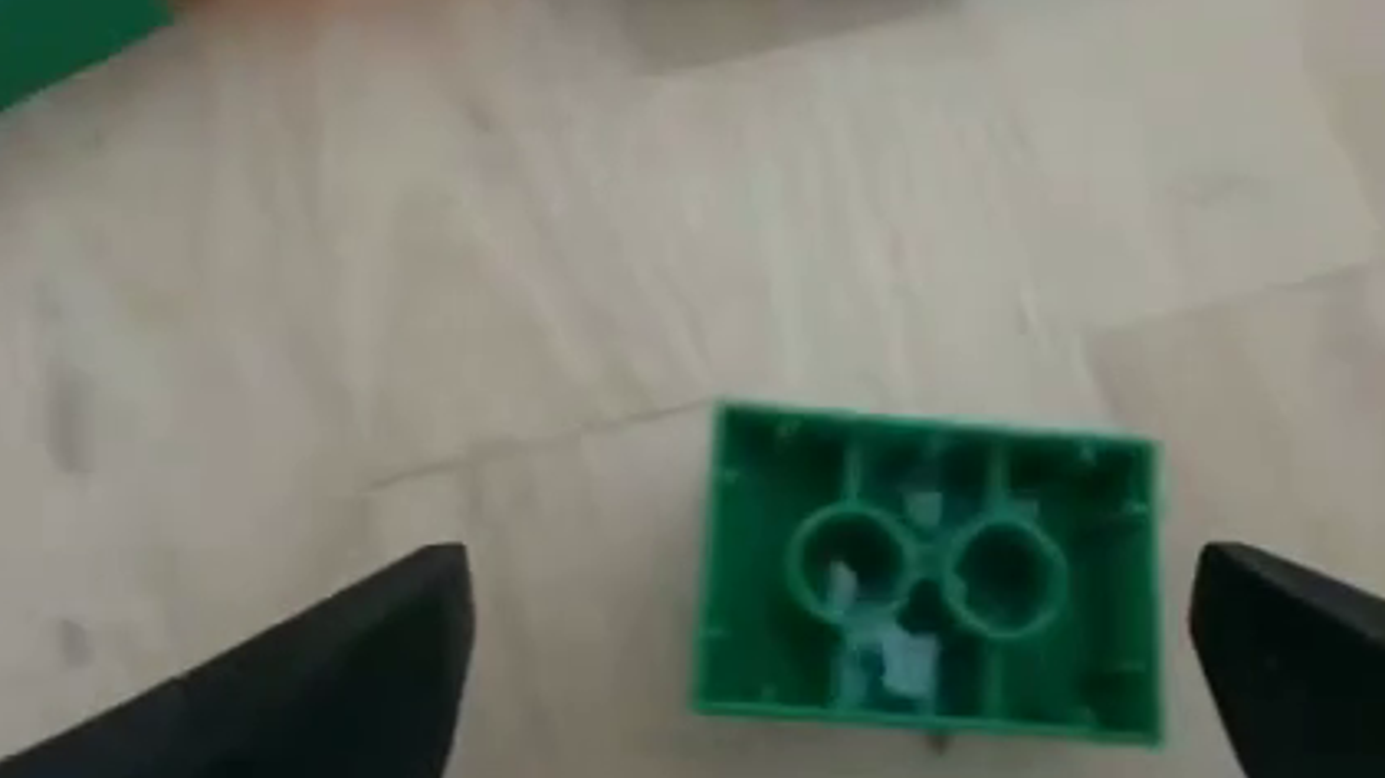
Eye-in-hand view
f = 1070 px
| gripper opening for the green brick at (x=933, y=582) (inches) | 1.2 |
